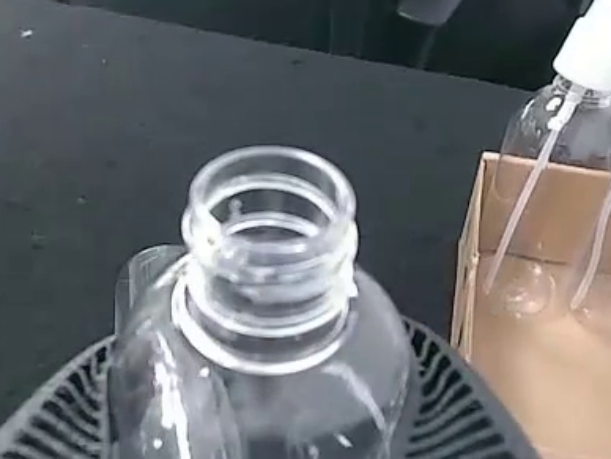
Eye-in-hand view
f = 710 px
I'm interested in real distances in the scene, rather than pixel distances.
Point [107, 254] and point [232, 284] sit about 0.23 m from each other.
Along the depth axis, point [504, 227] lies beyond point [232, 284] by 0.20 m.
The depth of point [43, 207] is 0.32 m.
Between point [536, 153] and point [249, 313], the one lying at greater depth is point [536, 153].
